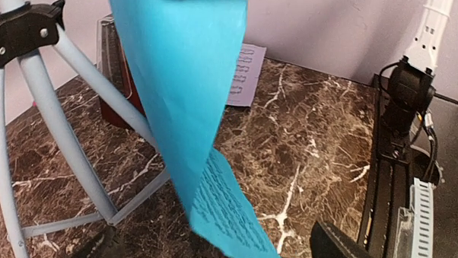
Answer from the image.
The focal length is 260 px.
How should I move — left/right, up/down — so the gripper aims at the blue page, in cm? Answer: 1.2cm to the left, 7.2cm up
Would the blue page remain out ahead of the end effector after it moves 3cm forward? (yes/no) Answer: No
